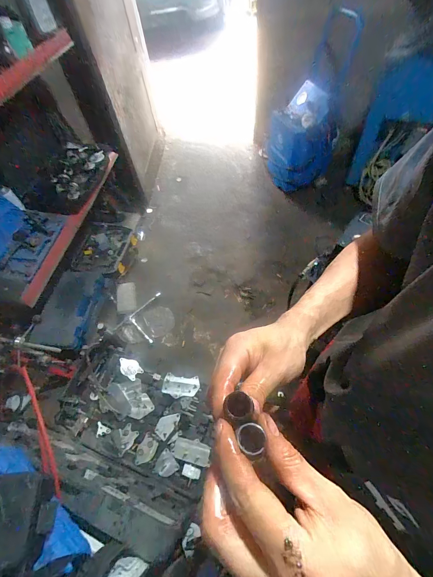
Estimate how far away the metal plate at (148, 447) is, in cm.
119.9
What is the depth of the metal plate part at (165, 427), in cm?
124.0
